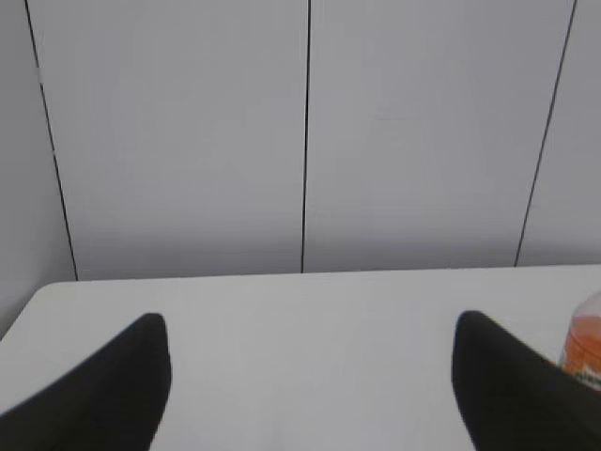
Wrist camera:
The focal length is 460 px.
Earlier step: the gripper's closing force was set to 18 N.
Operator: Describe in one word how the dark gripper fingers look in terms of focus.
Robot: Blurry
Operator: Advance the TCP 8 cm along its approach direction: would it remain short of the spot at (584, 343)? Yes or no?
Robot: Yes.
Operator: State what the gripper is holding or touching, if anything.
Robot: The gripper is not holding anything.
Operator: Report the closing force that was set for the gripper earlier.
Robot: The gripper's closing force was set to 18 N.
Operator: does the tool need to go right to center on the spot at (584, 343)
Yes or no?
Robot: Yes.
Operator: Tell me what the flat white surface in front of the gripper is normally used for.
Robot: It is normally used as a work surface for putting things on.
